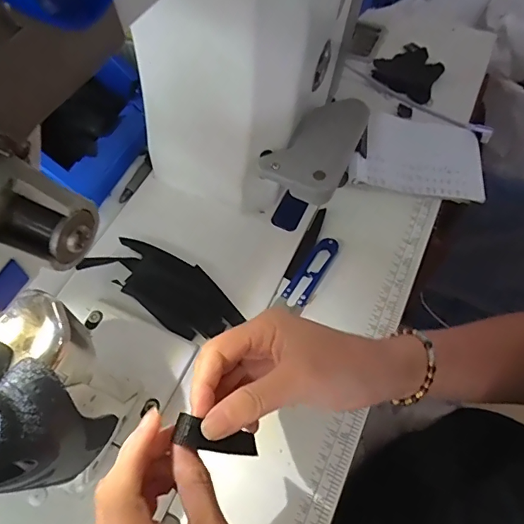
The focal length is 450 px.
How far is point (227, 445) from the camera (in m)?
0.236
